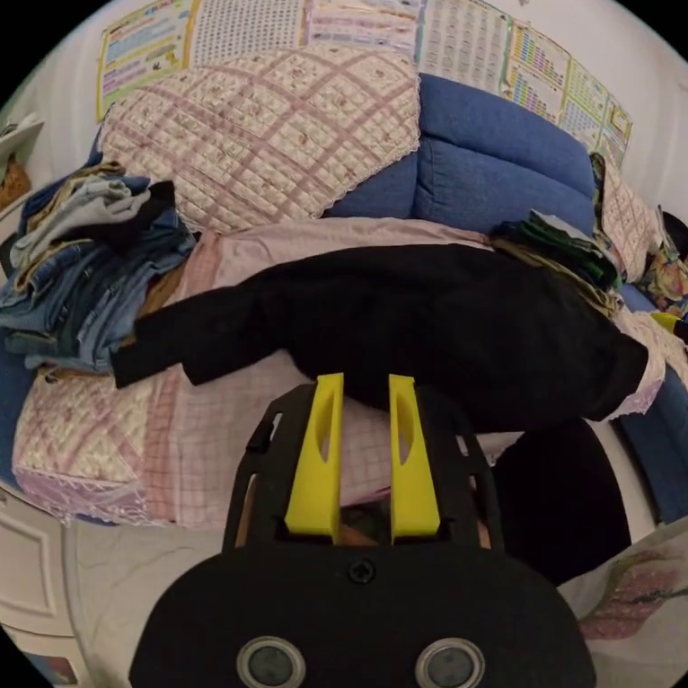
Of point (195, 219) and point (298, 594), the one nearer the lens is point (298, 594).
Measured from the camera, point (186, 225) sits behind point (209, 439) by 344 millimeters.
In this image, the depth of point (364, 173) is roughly 667 millimeters.
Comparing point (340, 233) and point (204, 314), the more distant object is point (340, 233).
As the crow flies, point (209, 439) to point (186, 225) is 658 millimeters.
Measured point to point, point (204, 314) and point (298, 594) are 405 millimeters apart.
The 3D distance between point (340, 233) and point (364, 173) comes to 206 millimeters.
